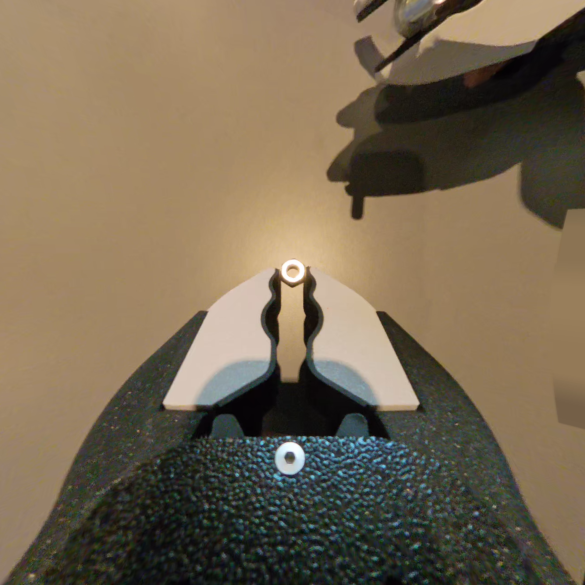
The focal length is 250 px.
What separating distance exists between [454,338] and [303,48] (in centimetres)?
21.8

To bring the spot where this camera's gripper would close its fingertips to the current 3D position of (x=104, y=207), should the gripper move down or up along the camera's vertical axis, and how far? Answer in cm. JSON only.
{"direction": "up", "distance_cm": 4.3}

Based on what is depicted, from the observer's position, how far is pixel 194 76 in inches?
6.62

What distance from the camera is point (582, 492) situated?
0.128m

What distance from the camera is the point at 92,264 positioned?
14.6 cm

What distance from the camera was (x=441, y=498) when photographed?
0.045m

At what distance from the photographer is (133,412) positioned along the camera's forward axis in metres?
0.061

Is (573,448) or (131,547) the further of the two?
(573,448)

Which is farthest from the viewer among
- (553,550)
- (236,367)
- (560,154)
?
(560,154)

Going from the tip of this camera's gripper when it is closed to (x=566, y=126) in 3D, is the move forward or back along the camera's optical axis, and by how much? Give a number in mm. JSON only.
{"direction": "forward", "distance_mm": 20}

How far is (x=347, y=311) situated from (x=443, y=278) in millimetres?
86

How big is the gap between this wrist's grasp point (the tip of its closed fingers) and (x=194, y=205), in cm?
7.6

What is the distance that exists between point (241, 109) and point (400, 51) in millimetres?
109

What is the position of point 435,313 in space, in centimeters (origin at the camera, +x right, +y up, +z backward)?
(8.4, -1.2, -14.4)

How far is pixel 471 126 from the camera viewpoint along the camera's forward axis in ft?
0.537

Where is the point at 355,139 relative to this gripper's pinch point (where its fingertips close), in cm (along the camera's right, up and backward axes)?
(4.2, 9.1, -1.8)

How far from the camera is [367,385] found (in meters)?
0.069

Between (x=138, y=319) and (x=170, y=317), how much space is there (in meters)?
0.018

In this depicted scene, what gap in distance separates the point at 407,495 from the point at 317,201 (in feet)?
0.475

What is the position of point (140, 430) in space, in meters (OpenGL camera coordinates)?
(-0.036, -0.033, -0.058)

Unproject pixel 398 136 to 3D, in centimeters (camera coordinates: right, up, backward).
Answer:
(7.0, 10.3, -16.2)

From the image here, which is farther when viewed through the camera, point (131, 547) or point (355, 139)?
point (355, 139)

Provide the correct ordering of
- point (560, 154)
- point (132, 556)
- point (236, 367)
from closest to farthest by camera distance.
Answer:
point (132, 556)
point (236, 367)
point (560, 154)

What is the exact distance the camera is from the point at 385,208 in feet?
0.505

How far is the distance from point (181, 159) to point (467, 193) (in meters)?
0.184

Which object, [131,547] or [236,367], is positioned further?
[236,367]

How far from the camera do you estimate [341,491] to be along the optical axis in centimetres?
4.6
